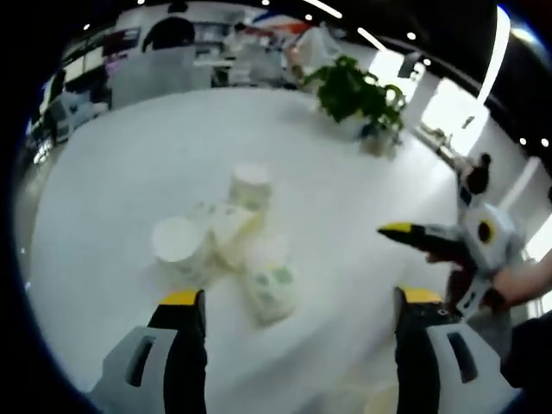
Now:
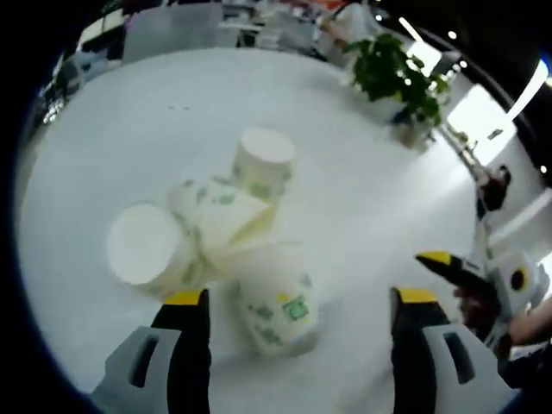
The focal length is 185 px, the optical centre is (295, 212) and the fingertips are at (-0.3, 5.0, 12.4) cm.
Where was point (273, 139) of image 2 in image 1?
[257, 168]
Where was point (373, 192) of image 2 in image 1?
[346, 199]
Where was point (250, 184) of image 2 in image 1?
[244, 201]
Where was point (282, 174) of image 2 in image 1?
[265, 192]
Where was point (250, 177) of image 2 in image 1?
[244, 196]
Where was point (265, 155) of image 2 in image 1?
[251, 180]
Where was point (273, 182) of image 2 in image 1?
[260, 198]
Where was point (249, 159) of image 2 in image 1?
[241, 185]
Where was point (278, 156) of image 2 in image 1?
[259, 180]
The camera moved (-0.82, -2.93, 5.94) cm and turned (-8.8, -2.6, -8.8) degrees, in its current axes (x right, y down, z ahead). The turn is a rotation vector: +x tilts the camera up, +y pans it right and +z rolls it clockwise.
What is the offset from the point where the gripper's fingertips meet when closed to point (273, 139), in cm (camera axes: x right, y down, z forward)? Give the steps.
In image 1: (257, 168)
Lens distortion: small
With the camera's turn undone = (257, 168) rotated by (8.8, 2.6, 8.8) degrees = (274, 132)
Disparity in y = 132 - 139 = -7 px, too small to triangulate
Depth by eye ~ 14.8 cm
Right of the camera ~ -1.8 cm
Down from the camera ~ -6.2 cm
From the fingertips = (right, down, depth) - fingertips = (-1.8, -6.2, 14.8) - (-0.3, 5.0, 12.4) = (-1.5, -11.2, 2.4) cm
Between the fingers? no
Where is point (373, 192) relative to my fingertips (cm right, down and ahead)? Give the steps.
In image 1: (346, 199)
Lens distortion: too large to triangulate
Depth by eye ~ 29.6 cm
Right of the camera ~ 13.5 cm
Down from the camera ~ -3.3 cm
From the fingertips = (right, down, depth) - fingertips = (13.5, -3.3, 29.6) - (-0.3, 5.0, 12.4) = (13.8, -8.3, 17.2) cm
Between the fingers? no
